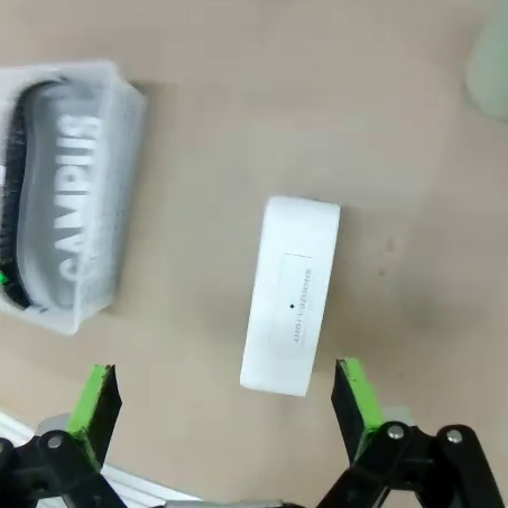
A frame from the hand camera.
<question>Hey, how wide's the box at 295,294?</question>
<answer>4.7 centimetres</answer>
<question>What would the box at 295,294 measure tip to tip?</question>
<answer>13.1 centimetres</answer>
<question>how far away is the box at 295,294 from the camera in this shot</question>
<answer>24.9 centimetres</answer>
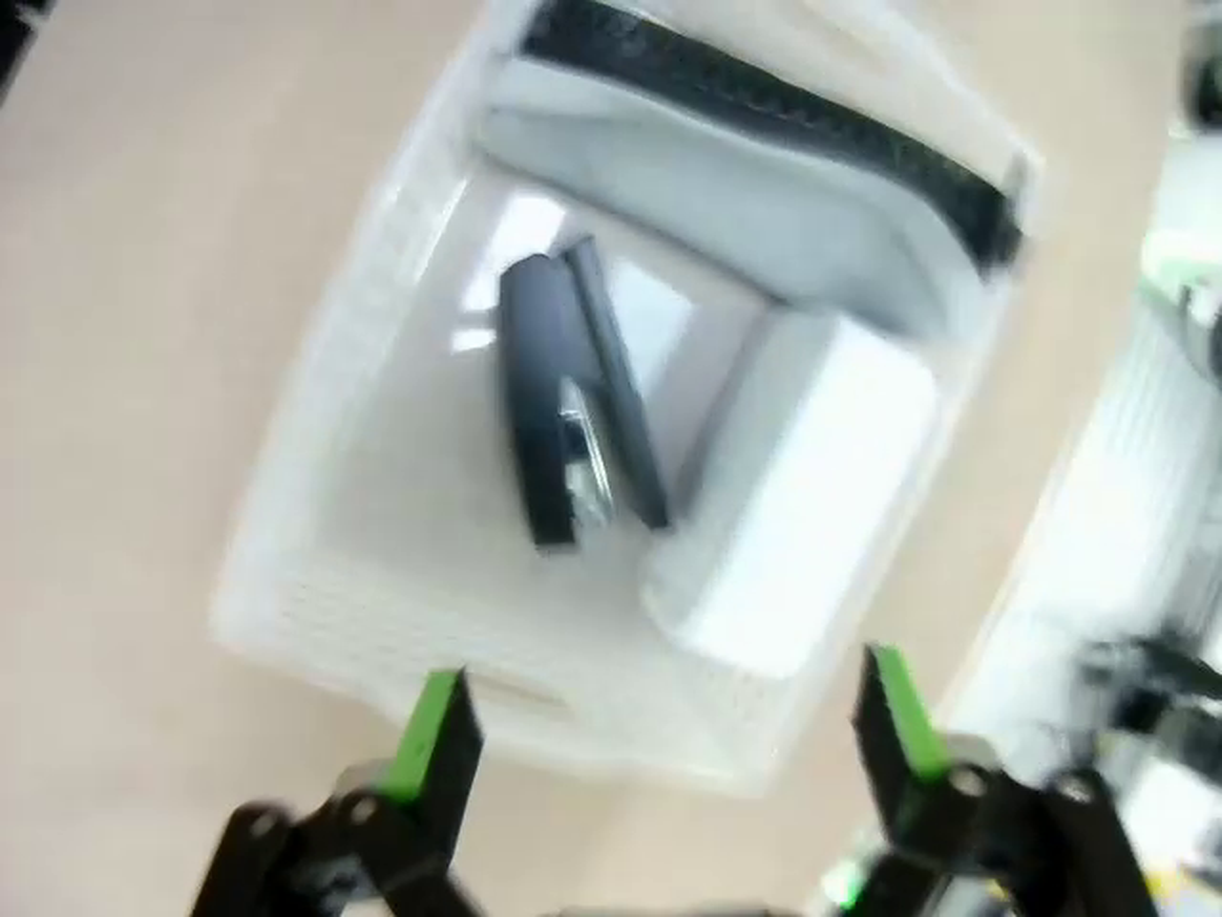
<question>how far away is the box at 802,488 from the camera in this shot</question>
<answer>23.0 centimetres</answer>
